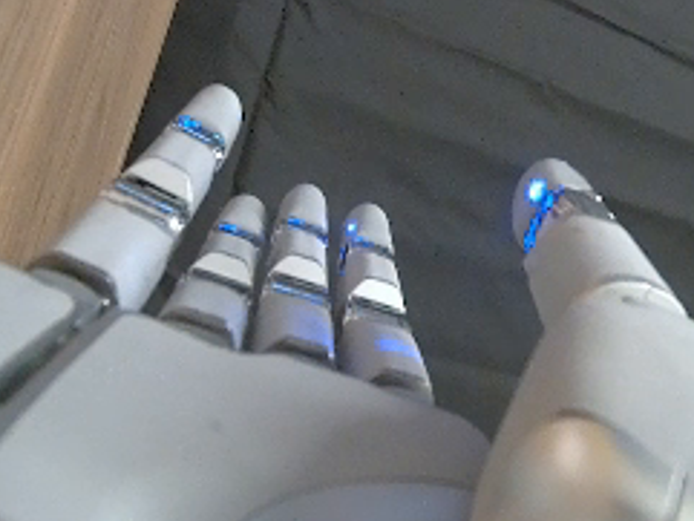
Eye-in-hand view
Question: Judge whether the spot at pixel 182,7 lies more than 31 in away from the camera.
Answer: no

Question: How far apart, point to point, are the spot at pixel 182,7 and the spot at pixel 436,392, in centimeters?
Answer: about 42.9 cm

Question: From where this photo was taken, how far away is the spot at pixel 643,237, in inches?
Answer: about 27.7 in

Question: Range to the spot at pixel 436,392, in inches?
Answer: about 26.8 in

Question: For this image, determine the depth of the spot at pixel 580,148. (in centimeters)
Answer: about 67.5 cm

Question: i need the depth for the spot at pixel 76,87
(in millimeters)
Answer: about 365 mm

